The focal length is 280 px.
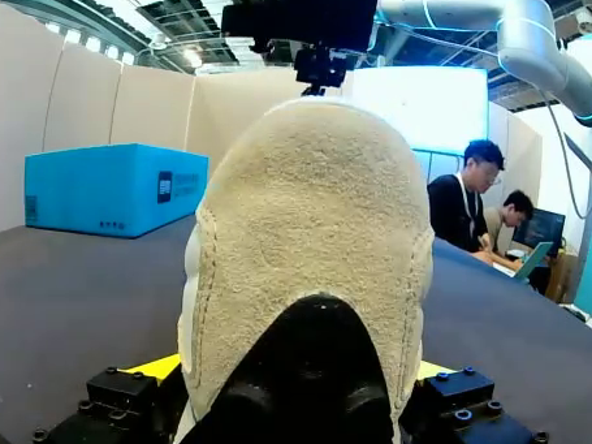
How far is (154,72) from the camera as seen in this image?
2.14 metres

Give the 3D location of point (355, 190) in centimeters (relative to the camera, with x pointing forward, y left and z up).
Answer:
(6.4, -1.4, 0.8)

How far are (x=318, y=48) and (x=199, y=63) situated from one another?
5.80 m

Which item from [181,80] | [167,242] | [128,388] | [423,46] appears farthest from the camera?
[423,46]

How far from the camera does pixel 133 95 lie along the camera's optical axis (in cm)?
206.9

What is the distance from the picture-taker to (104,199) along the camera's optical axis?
34.5 cm

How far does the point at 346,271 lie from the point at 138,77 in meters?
2.86

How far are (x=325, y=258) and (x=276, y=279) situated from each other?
0.01 metres

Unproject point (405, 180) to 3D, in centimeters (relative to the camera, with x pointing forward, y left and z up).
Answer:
(6.6, -2.8, 1.1)

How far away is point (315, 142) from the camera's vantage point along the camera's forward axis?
64 mm

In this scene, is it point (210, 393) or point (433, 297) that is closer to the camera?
point (210, 393)

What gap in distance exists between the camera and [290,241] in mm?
63

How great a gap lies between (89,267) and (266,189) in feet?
0.91

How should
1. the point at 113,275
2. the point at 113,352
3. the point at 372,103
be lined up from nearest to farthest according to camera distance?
the point at 113,352, the point at 113,275, the point at 372,103

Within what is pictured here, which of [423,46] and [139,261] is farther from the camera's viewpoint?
[423,46]

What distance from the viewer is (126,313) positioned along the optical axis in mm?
168

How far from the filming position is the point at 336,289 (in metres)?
0.06

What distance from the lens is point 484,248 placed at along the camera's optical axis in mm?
1276

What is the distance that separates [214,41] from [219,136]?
3280 millimetres

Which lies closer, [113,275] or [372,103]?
[113,275]

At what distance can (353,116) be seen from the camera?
65 millimetres

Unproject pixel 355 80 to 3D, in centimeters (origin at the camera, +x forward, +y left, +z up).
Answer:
(202.4, -48.8, 118.1)
